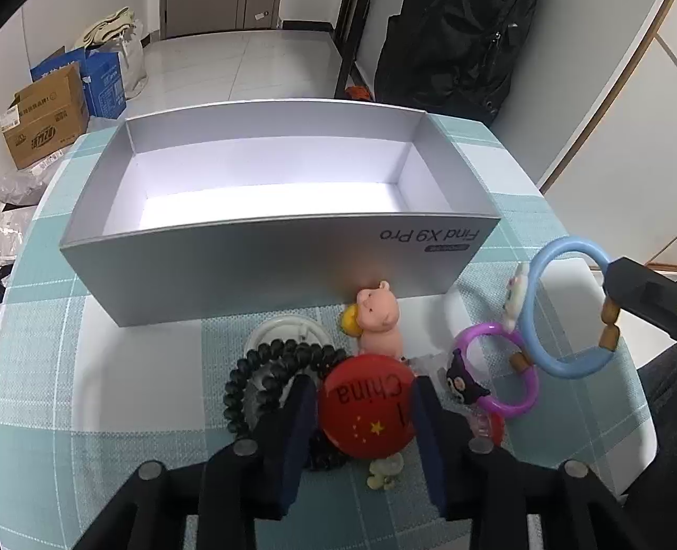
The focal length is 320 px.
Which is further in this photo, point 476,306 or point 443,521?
point 476,306

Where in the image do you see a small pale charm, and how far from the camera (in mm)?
(385,470), 113 mm

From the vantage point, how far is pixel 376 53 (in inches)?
40.20

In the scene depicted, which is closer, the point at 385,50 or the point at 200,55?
the point at 385,50

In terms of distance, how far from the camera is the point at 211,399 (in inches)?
4.99

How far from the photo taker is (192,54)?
1410 millimetres

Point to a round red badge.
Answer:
(369, 407)

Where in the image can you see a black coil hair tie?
[266,370]

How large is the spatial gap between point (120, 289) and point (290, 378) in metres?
0.082

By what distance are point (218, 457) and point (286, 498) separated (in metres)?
0.020

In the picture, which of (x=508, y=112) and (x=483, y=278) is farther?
(x=508, y=112)

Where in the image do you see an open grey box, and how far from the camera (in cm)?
(277, 265), 12.7 cm

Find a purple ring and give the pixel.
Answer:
(498, 370)

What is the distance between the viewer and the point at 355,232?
0.121 meters

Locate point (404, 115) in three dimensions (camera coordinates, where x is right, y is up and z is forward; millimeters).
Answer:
(39, 100, 181)

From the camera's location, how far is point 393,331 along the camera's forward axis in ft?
0.479

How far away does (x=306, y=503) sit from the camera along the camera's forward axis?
4.20 inches

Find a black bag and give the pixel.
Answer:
[456, 28]

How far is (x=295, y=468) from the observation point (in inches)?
2.94

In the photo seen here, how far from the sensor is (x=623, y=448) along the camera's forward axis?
12.8 cm

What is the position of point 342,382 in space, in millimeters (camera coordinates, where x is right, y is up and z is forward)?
(1, -40, 116)

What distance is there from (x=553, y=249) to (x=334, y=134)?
0.139 metres

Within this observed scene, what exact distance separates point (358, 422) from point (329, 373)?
23 mm
